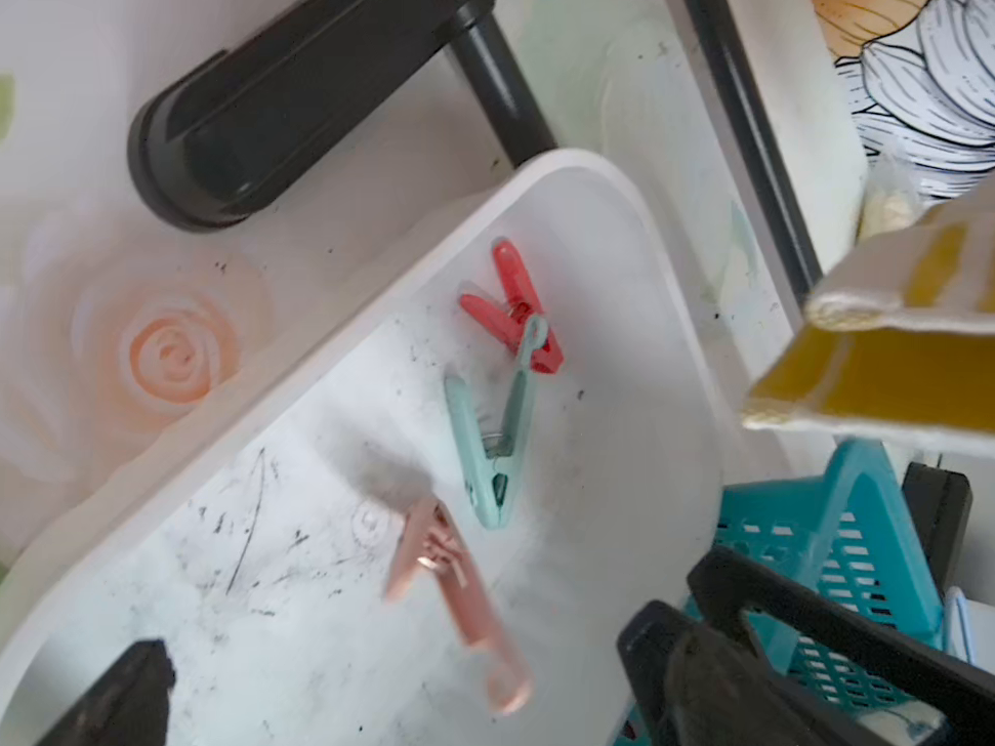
Question: remaining fingertip advance to the teal basket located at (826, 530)?
Answer: around 0.115 metres

Question: remaining fingertip advance to the green clothespin located at (491, 453)?
Answer: around 0.151 metres

Question: remaining fingertip advance to the red clothespin located at (504, 321)?
Answer: around 0.179 metres

Question: So if I just push forward from here, do I pass within 0.03 metres of the red clothespin located at (504, 321)?
Answer: no

Question: Is my end effector aligned on the green clothespin located at (491, 453) inside 0.05 metres?
Answer: no

Question: Relative to where the hand is now, is the teal basket left or right?
Answer: right

